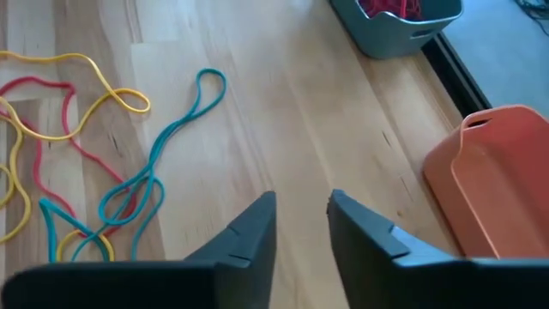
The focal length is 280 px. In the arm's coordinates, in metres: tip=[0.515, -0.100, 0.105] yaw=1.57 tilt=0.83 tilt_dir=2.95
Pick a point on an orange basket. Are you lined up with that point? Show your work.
Orange basket: at (486, 166)
Where the gripper would land if lowered vertically: (264, 242)
Error right in the picture ≈ 0.220 m
Error up in the picture ≈ 0.077 m
Picture right, in the arm's axes = (cos(yaw), sin(yaw)) = (cos(1.57), sin(1.57)) = (0.001, 1.000)
Picture up, in the arm's axes = (-sin(yaw), cos(yaw)) = (-1.000, 0.001)
Move = error right * picture right + error up * picture up = 0.220 * (0.001, 1.000) + 0.077 * (-1.000, 0.001) = (-0.077, 0.220) m
New position = tip + move = (0.515, -0.100) + (-0.077, 0.220) = (0.438, 0.120) m
Length of the move = sqrt((-0.077)^2 + 0.220^2) = 0.233 m
Lined up (within 0.02 m)? 0.233 >= 0.02, so no
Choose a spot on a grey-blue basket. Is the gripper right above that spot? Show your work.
Grey-blue basket: at (389, 37)
Where the gripper would land if lowered vertically: (264, 242)
Error right in the picture ≈ 0.114 m
Error up in the picture ≈ 0.191 m
Picture right, in the arm's axes = (cos(yaw), sin(yaw)) = (cos(1.57), sin(1.57)) = (0.001, 1.000)
Picture up, in the arm's axes = (-sin(yaw), cos(yaw)) = (-1.000, 0.001)
Move = error right * picture right + error up * picture up = 0.114 * (0.001, 1.000) + 0.191 * (-1.000, 0.001) = (-0.191, 0.114) m
New position = tip + move = (0.515, -0.100) + (-0.191, 0.114) = (0.324, 0.014) m
Length of the move = sqrt((-0.191)^2 + 0.114^2) = 0.222 m
Lined up (within 0.02 m)? 0.222 >= 0.02, so no
